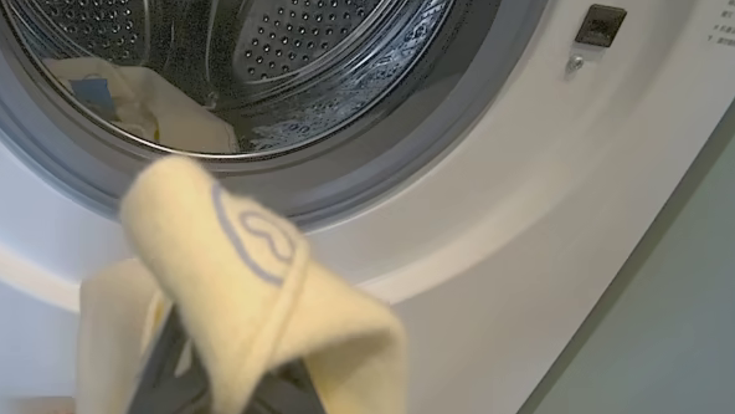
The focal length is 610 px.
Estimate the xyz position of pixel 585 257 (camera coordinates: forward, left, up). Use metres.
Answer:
(0.467, -0.149, -0.036)

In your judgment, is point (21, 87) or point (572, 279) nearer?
point (21, 87)

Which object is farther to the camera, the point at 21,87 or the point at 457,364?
the point at 457,364

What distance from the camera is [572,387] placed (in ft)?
1.858

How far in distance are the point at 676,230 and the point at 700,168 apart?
4.9 cm

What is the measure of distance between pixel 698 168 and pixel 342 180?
0.754 ft

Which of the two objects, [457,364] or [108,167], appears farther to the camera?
[457,364]

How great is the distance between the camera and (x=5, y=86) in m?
0.308

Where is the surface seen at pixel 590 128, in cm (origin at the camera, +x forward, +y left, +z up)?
(41.4, -13.5, 4.8)

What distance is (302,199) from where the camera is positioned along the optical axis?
0.404 m

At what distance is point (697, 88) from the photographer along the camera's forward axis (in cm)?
39.7

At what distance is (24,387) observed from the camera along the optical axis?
424 mm

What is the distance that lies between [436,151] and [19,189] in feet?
0.874

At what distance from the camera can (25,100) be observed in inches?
12.49

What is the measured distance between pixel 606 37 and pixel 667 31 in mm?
30

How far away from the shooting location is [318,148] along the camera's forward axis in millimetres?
451

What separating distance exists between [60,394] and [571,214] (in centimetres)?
39.7

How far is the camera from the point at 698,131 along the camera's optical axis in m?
0.418

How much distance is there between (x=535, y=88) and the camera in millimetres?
395

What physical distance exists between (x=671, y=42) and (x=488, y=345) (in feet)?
0.816

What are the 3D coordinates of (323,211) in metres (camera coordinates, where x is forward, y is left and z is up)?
(0.411, 0.029, -0.004)
